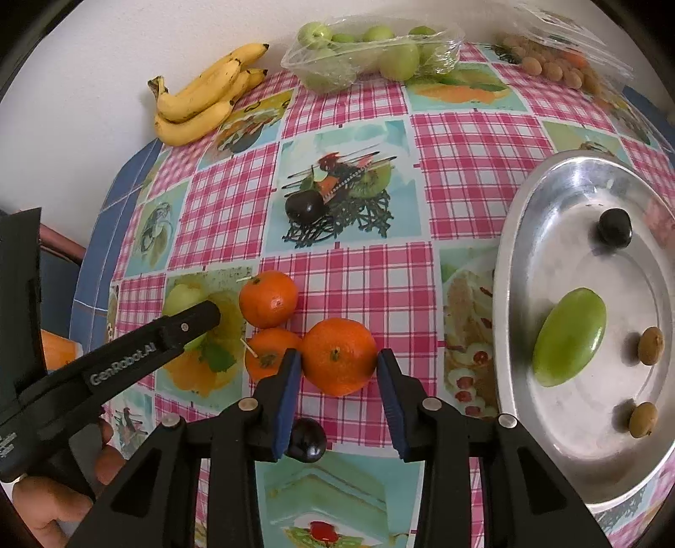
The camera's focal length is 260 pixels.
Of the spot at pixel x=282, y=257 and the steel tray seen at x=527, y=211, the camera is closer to the steel tray seen at x=527, y=211.
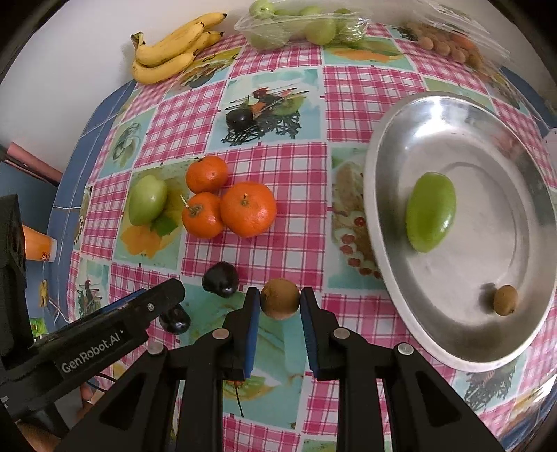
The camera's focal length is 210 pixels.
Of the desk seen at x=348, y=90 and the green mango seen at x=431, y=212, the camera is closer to the green mango.
